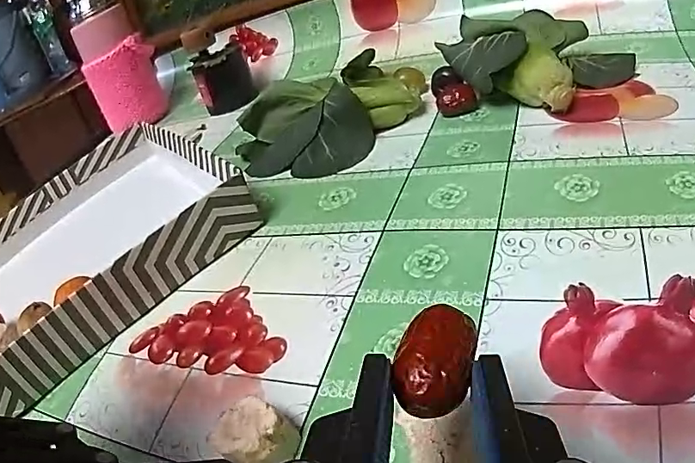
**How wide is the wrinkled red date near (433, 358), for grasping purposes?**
Somewhere near 0.017 metres.

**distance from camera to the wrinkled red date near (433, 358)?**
0.117 metres.

